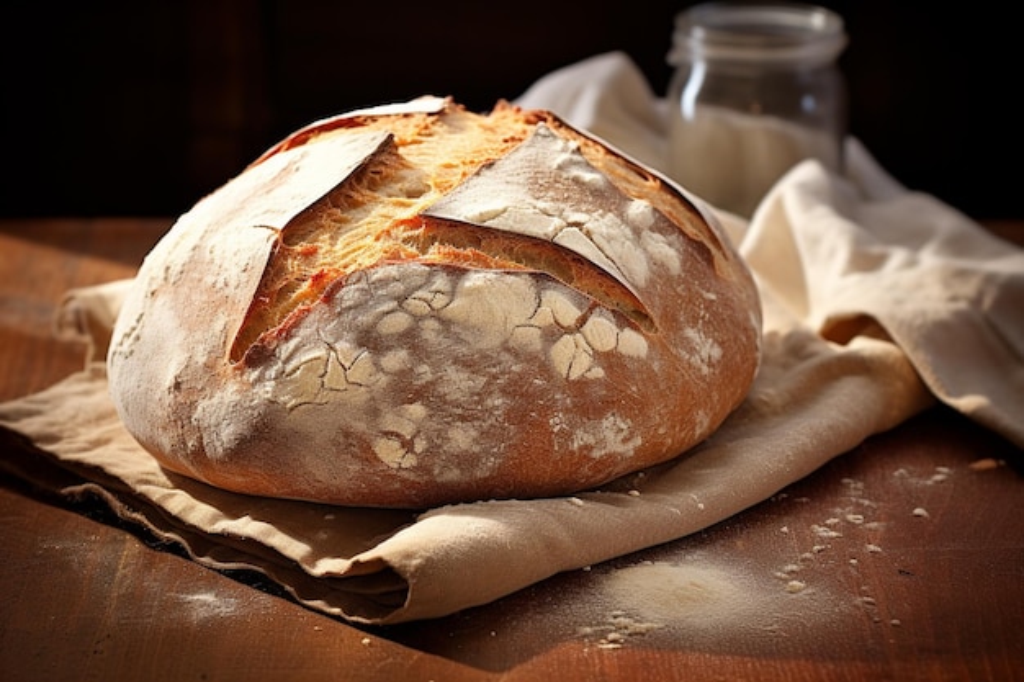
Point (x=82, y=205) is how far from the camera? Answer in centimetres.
Around 146.2 cm
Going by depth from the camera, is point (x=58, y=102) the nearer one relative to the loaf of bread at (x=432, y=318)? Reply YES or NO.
NO
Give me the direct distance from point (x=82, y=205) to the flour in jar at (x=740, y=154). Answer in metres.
Around 0.504 m
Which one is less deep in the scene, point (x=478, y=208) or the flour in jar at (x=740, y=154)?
Point (x=478, y=208)
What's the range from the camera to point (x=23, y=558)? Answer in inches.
Around 31.3 in
